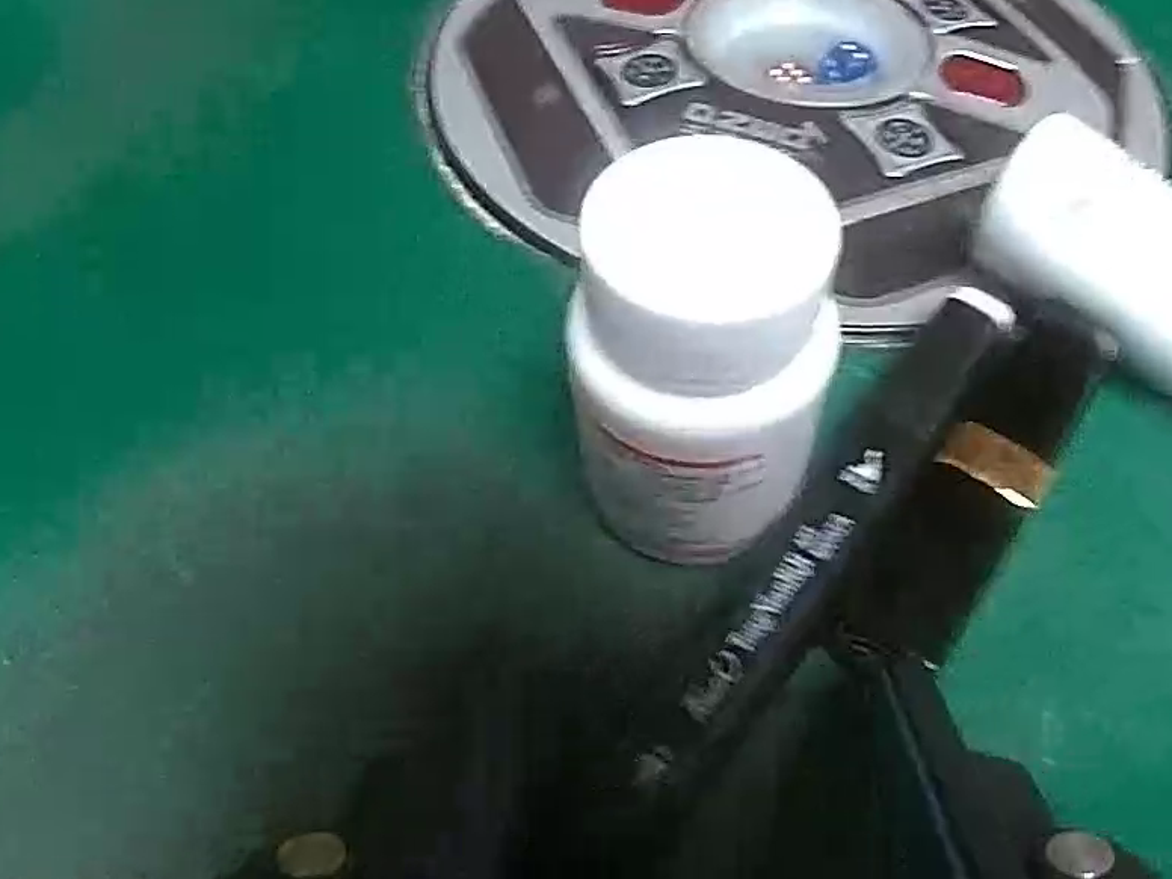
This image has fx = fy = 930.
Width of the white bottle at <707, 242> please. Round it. About 3 cm.
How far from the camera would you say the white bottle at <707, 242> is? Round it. It's 9 cm away.
